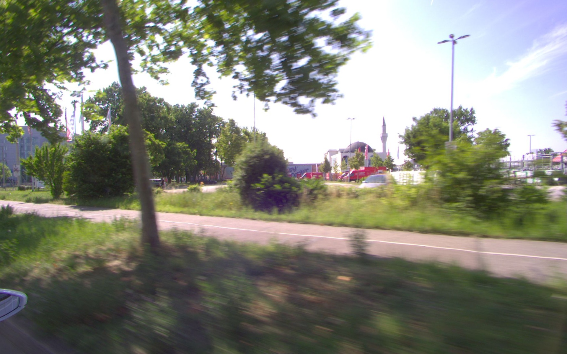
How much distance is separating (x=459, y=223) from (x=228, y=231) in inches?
256

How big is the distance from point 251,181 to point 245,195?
28.0 inches

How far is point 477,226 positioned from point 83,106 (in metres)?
10.9

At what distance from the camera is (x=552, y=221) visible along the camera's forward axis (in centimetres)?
746

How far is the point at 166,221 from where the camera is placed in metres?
11.1

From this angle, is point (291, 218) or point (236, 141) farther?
point (236, 141)

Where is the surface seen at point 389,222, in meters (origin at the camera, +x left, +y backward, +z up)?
(-3.19, -8.81, -1.17)

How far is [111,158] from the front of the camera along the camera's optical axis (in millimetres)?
19703

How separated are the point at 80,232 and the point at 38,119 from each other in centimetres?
1234

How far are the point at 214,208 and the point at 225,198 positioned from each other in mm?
790

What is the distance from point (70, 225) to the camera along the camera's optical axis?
7.58 meters

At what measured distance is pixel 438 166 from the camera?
9407 millimetres

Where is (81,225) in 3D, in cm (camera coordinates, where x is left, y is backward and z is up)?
(589, -844, -120)

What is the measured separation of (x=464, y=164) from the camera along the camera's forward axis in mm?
8964

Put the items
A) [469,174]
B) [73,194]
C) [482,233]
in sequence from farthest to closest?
[73,194] > [469,174] > [482,233]

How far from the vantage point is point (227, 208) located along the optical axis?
1361 centimetres

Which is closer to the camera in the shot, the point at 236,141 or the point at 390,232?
the point at 390,232

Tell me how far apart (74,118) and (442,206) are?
46413 mm

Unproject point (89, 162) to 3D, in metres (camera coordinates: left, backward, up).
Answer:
(12.72, -18.97, 1.27)

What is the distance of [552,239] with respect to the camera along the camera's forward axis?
21.9ft

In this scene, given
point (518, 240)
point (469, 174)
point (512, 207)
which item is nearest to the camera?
point (518, 240)

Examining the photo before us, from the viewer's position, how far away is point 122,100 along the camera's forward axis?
472 centimetres

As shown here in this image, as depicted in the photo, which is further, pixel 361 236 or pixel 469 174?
pixel 469 174
